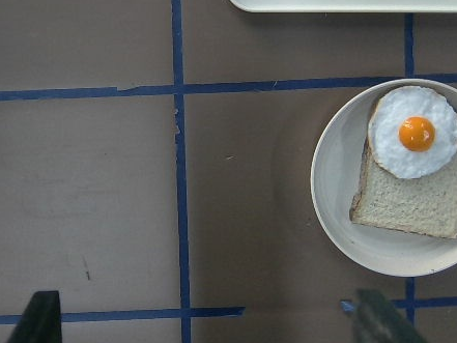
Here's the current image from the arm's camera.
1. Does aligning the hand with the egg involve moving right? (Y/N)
Y
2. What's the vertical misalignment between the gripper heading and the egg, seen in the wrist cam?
up by 27 millimetres
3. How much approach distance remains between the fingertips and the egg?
approx. 310 millimetres
